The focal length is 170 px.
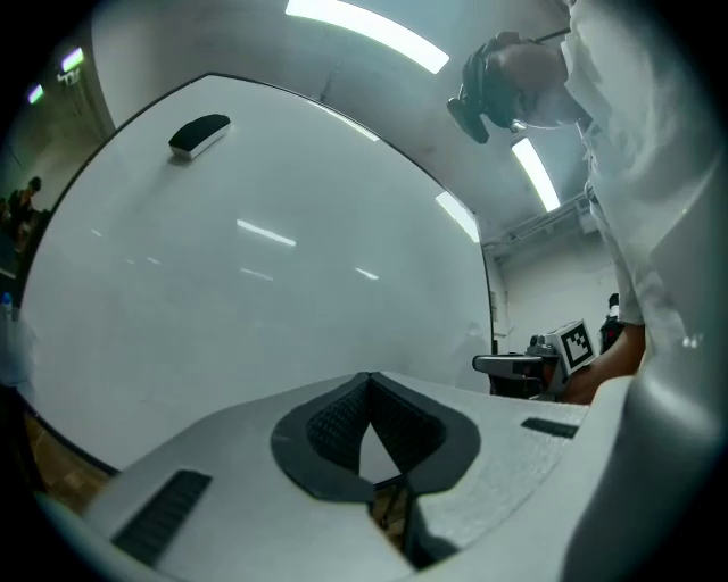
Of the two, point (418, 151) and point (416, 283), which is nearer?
point (416, 283)

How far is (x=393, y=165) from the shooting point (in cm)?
47.0

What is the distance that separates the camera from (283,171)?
0.274 m

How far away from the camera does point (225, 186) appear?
0.695 feet

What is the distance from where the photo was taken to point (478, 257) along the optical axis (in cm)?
65.7

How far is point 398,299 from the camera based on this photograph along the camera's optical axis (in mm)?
357

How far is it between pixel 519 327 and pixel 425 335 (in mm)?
3952

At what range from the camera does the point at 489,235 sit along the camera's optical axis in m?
2.842

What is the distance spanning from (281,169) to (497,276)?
431.7 cm

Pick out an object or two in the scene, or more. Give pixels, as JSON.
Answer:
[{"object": "dark eraser", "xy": [200, 134]}]

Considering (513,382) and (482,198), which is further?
(482,198)

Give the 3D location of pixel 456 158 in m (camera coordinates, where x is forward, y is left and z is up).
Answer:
(1.868, -1.247, 1.798)

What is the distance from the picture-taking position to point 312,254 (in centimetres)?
27.3

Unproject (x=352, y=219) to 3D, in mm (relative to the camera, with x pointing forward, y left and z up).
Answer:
(333, 28, 140)

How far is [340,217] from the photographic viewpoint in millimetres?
319

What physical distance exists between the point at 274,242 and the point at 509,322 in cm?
433.8

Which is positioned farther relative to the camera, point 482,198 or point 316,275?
point 482,198

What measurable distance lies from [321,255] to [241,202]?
159mm
